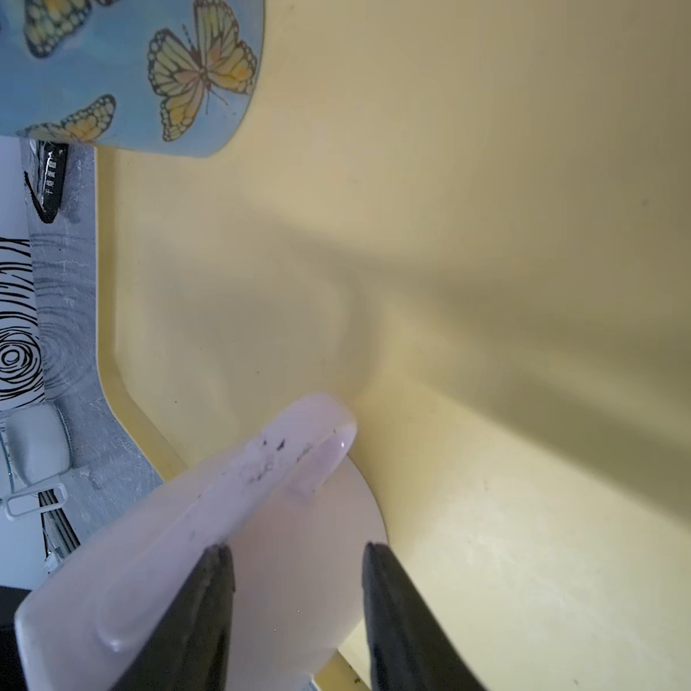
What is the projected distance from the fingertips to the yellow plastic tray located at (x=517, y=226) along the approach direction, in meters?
0.035
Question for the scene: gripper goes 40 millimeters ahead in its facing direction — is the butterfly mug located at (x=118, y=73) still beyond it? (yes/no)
yes
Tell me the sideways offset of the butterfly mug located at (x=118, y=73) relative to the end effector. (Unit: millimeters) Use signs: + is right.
-52
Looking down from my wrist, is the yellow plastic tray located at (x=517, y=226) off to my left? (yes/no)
no
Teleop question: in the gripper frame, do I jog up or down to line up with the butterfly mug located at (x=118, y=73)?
up
